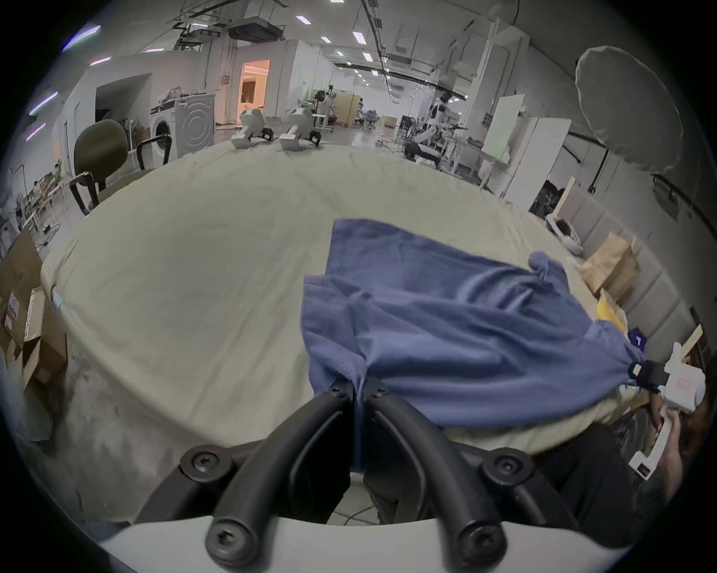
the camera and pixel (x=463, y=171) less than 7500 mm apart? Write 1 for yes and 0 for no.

1

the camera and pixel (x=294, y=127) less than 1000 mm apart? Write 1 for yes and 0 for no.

1

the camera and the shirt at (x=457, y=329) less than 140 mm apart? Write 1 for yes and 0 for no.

0

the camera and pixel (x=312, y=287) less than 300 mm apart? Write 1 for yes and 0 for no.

1

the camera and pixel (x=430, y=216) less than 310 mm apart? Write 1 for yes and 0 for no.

0

